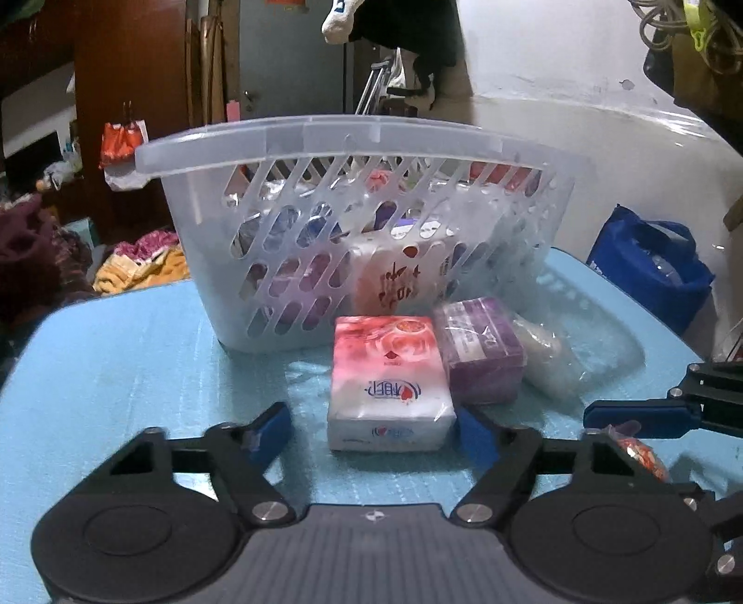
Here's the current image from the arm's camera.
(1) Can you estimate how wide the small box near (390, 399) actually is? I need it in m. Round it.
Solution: 0.05 m
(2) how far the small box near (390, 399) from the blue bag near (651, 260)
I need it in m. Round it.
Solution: 0.62 m
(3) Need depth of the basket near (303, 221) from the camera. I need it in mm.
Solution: 158 mm
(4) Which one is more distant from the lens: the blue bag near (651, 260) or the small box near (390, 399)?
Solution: The blue bag
